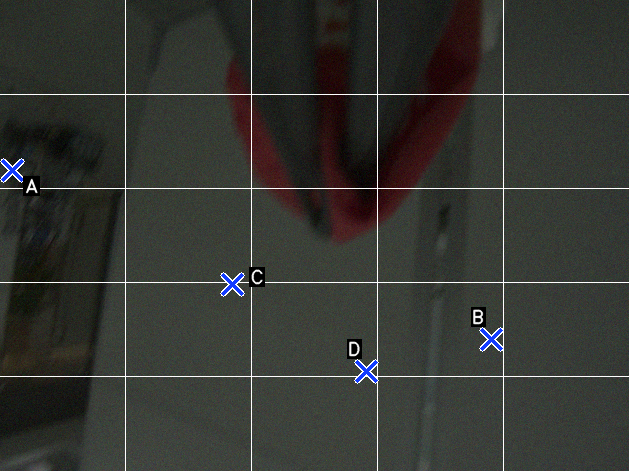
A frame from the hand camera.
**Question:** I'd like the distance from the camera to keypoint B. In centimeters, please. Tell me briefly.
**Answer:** Approximately 48.0 centimetres.

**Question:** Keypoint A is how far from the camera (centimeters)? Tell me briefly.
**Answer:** Maybe 259.5 centimetres.

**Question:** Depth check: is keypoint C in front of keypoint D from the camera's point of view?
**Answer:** No.

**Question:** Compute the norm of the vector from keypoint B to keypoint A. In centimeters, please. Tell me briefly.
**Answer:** Around 340.3 centimetres.

